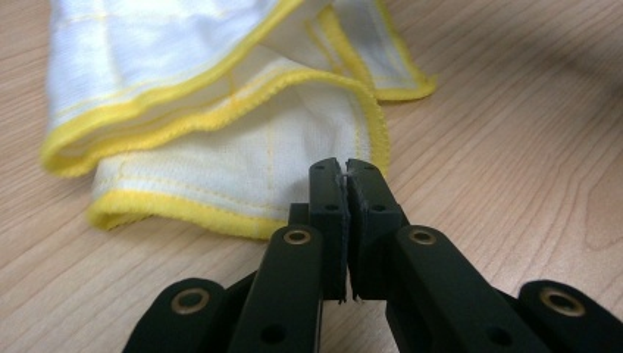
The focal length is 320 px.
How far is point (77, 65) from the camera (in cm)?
9.4
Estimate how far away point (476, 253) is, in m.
0.107
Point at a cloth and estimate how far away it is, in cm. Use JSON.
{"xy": [215, 91], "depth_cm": 9.3}
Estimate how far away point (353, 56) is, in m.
0.136
